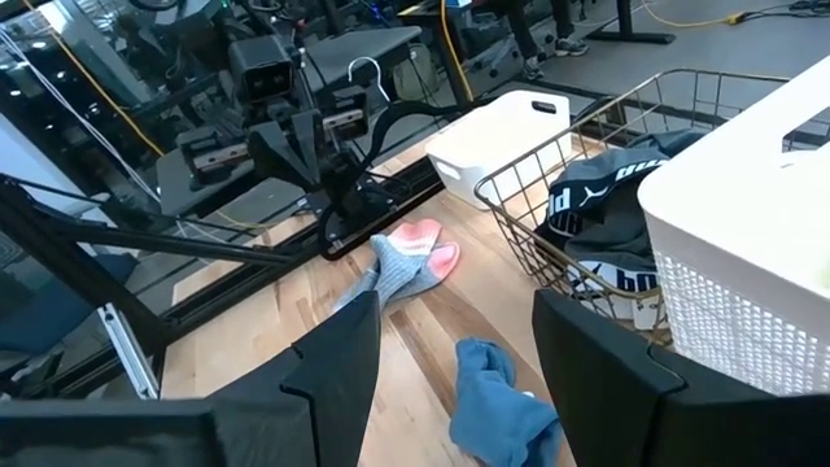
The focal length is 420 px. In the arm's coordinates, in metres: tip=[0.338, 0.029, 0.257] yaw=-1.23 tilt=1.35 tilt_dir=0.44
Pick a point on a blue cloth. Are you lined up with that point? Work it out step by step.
Blue cloth: pixel (502, 426)
Where the gripper would land if lowered vertically: below the picture
Error right in the picture ≈ -0.049 m
Error up in the picture ≈ 0.099 m
Picture right, in the arm's axes = (cos(yaw), sin(yaw)) = (cos(-1.23), sin(-1.23)) = (0.334, -0.942)
Picture up, in the arm's axes = (-sin(yaw), cos(yaw)) = (0.942, 0.334)
Move = error right × picture right + error up × picture up = -0.049 × (0.334, -0.942) + 0.099 × (0.942, 0.334) = (0.077, 0.079) m
Goal = tip + move = (0.338, 0.029) + (0.077, 0.079) = (0.415, 0.108) m
Distance to move = √(0.077² + 0.079²) = 0.110 m
Lined up (within 0.02 m)? 0.110 ≥ 0.02, so no
